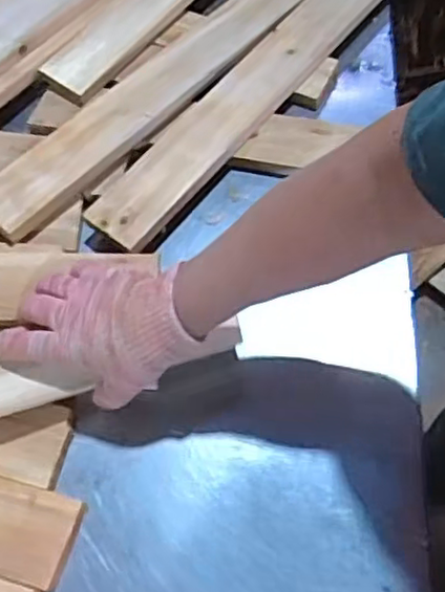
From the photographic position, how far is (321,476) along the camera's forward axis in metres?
0.620

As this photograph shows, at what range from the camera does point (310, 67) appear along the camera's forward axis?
0.795 metres

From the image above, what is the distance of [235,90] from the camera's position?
0.765m

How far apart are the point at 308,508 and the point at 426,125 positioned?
14.78 inches

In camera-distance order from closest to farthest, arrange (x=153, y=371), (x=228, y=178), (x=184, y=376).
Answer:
(x=153, y=371) < (x=184, y=376) < (x=228, y=178)

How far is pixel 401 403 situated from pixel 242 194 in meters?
0.281

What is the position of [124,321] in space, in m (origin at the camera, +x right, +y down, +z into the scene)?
(-0.079, 0.018, 0.560)

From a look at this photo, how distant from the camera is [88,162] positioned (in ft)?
2.443

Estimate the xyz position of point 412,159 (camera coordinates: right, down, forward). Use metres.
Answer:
(0.108, -0.077, 0.375)

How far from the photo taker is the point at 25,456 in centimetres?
62.8

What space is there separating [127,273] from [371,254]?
8.57 inches

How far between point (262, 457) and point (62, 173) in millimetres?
362

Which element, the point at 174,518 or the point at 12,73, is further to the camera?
the point at 12,73

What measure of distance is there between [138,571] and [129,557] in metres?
0.013

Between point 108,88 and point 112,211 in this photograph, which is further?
point 108,88

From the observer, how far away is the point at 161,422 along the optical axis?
0.650m

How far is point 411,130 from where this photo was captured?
37.4 cm

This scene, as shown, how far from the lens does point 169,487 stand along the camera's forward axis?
631 millimetres

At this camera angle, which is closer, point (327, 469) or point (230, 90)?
point (327, 469)

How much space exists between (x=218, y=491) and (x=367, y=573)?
0.450 feet

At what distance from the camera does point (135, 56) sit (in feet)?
2.709

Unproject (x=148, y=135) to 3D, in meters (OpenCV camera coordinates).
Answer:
(-0.084, -0.182, 0.755)

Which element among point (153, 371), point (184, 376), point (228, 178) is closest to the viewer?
point (153, 371)
